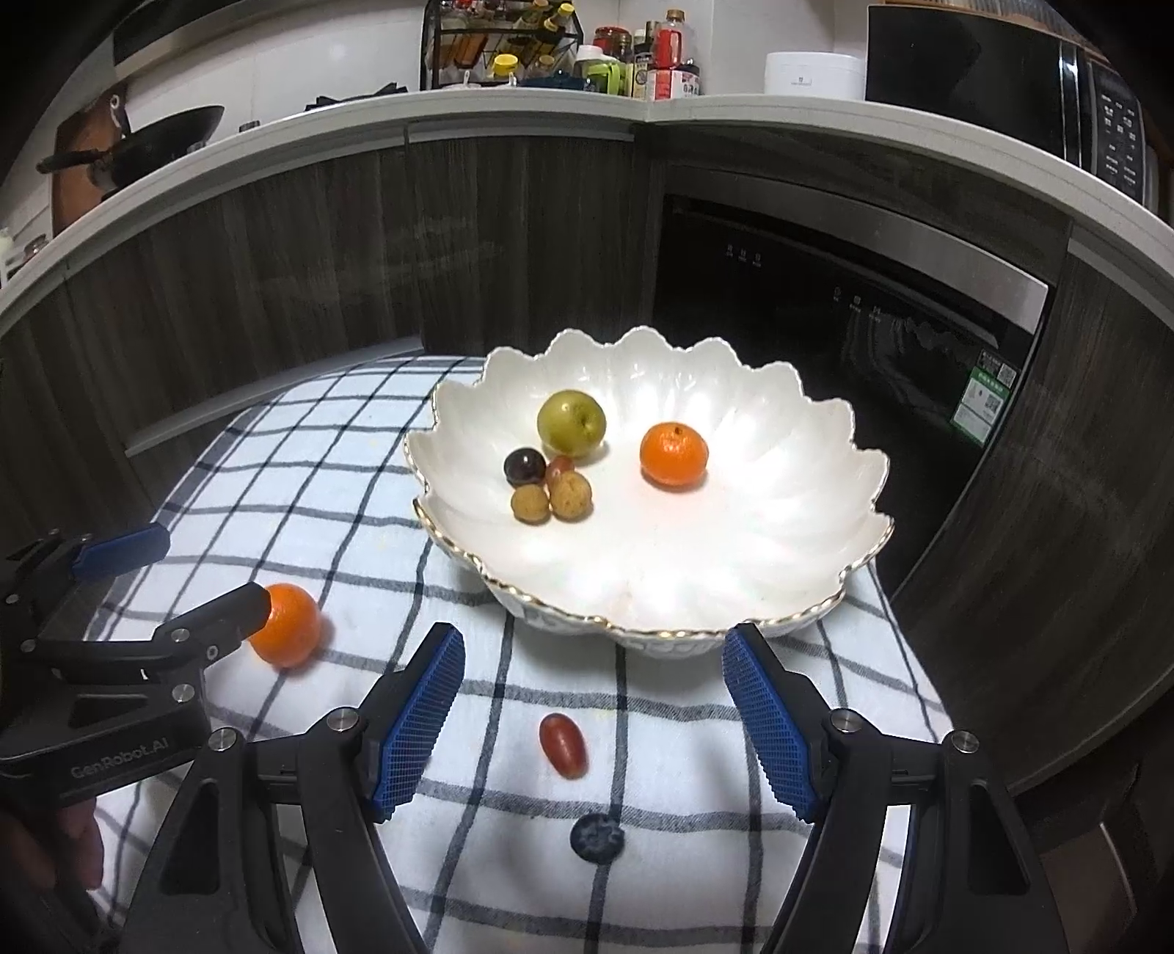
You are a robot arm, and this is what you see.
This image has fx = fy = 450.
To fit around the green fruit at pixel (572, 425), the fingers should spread 0.047 meters.
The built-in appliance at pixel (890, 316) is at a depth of 0.367 meters.
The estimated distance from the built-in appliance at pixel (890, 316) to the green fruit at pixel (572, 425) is 0.361 meters.
